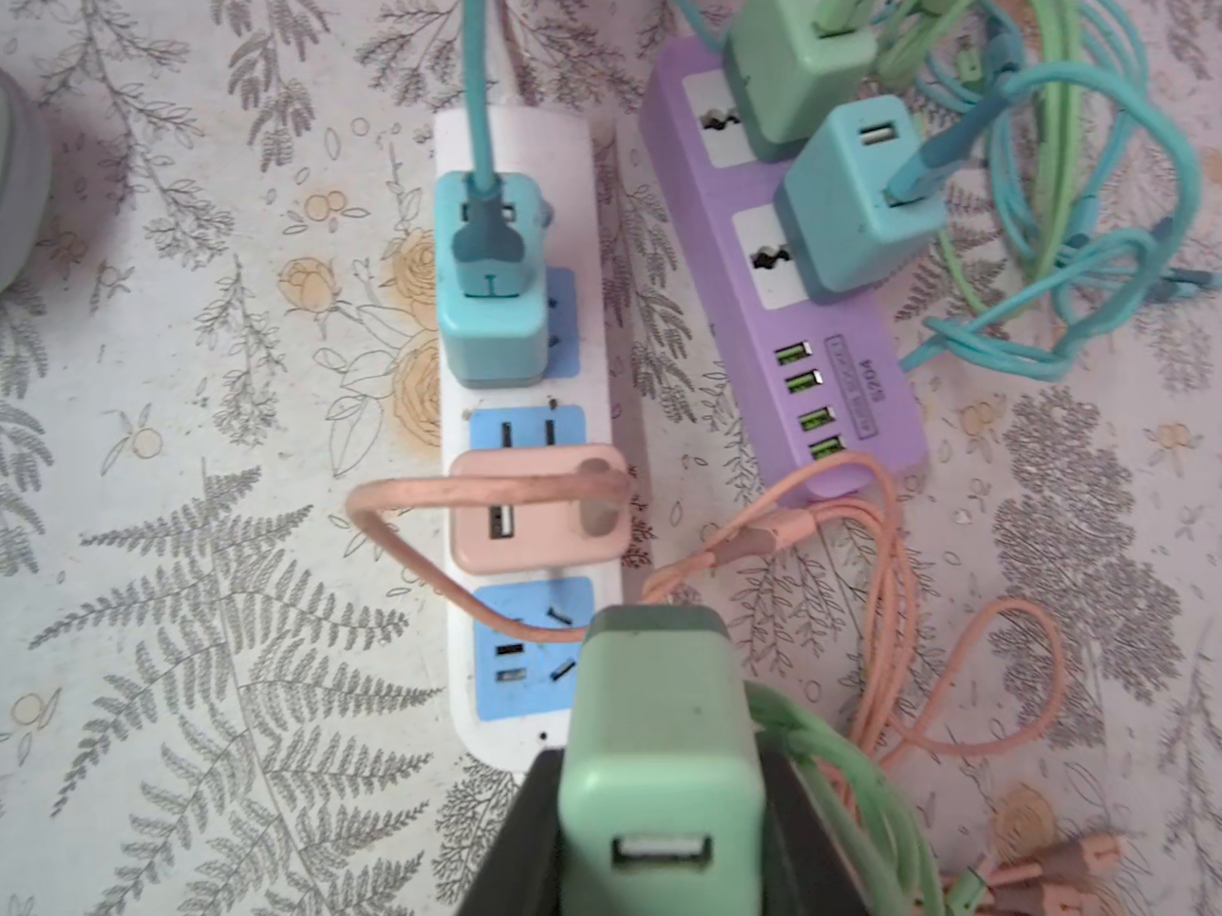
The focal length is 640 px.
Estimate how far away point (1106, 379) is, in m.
0.277
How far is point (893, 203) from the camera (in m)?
0.174
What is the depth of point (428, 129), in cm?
23.2
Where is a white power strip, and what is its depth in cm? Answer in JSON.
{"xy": [543, 142], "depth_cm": 20.8}
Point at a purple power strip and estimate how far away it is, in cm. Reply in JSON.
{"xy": [809, 360], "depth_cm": 21.2}
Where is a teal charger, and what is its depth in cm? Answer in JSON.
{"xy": [493, 281], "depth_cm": 14.2}
